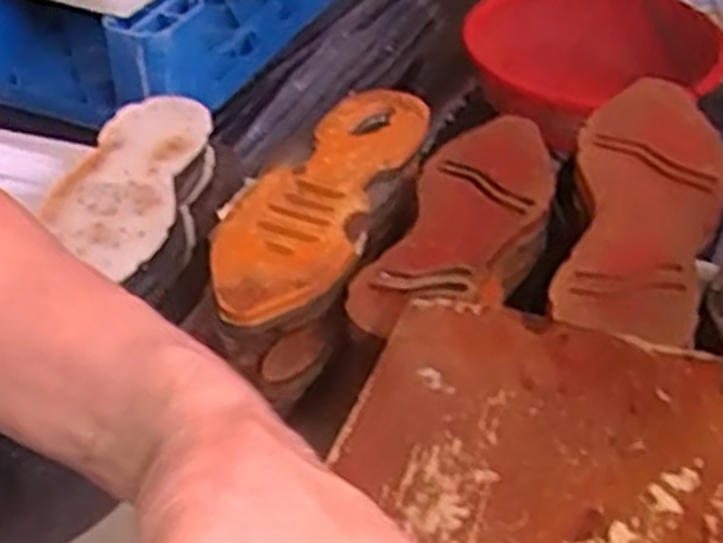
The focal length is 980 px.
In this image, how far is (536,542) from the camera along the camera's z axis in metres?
0.432

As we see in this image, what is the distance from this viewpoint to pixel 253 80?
130.6 centimetres

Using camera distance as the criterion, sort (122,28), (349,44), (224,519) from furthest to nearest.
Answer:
(349,44) → (122,28) → (224,519)

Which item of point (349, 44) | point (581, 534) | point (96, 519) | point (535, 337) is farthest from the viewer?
point (349, 44)

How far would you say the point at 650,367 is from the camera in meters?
0.508

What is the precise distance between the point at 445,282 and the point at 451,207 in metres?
0.093

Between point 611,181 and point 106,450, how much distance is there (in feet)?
1.725

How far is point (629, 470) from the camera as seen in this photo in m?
0.462

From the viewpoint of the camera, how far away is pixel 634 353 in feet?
1.700

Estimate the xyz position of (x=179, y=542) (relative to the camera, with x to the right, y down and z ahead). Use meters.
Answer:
(-0.043, 0.063, 0.226)

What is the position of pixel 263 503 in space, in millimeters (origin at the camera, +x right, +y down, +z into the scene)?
(-24, 58, 240)

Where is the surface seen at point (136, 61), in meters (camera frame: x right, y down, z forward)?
(-0.245, -0.228, 1.073)

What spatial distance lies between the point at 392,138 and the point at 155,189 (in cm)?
19.6

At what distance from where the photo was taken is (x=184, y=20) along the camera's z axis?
42.96 inches

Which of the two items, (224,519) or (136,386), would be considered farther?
(136,386)

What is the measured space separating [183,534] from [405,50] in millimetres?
1564

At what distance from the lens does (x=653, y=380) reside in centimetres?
50.1

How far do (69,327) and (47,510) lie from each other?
373mm

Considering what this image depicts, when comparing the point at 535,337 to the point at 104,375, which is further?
the point at 535,337

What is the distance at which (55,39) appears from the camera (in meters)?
1.223

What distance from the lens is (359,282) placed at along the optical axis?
2.146ft

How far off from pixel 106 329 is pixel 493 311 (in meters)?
0.282

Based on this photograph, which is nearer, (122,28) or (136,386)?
(136,386)
